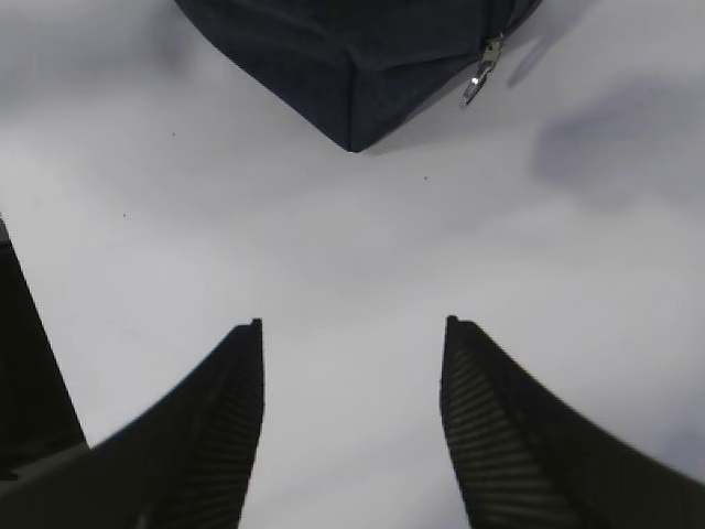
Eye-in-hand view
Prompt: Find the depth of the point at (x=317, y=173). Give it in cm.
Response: 30 centimeters

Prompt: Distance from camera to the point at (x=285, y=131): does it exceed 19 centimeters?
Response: Yes

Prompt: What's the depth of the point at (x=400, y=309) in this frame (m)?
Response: 0.30 meters

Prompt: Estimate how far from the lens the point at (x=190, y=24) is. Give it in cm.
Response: 31 centimeters

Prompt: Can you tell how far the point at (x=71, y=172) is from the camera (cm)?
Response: 31 centimeters

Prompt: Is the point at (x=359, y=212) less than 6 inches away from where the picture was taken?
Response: No

